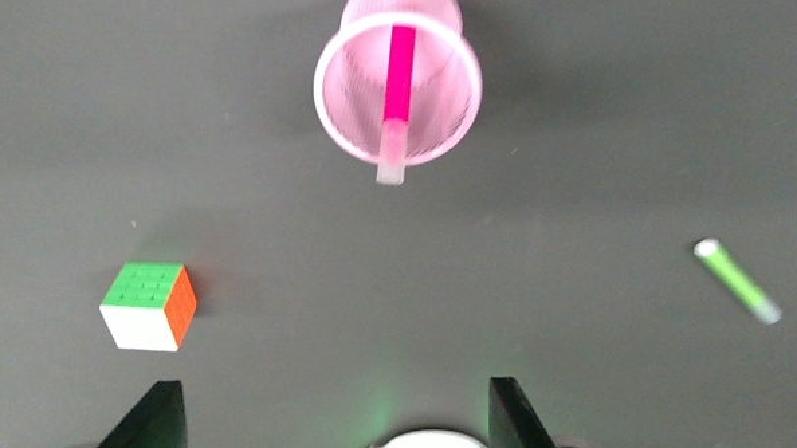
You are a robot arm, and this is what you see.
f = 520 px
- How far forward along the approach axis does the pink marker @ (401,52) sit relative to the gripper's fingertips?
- About 15.4 cm.
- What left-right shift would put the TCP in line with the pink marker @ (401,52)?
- 2.8 cm to the right.
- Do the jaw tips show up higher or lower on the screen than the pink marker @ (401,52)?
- Lower.
